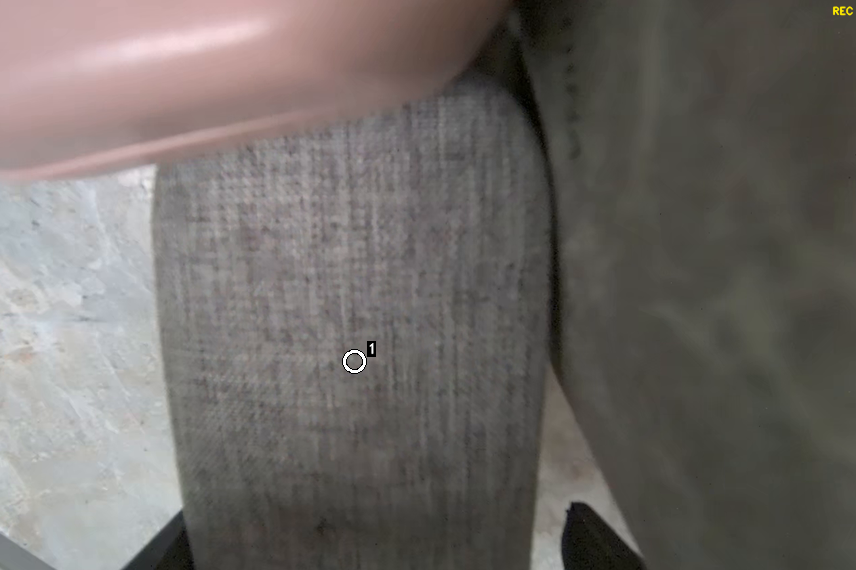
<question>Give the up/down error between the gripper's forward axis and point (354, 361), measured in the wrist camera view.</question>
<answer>47 millimeters up</answer>
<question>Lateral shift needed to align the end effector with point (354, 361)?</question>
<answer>4 millimeters to the left</answer>
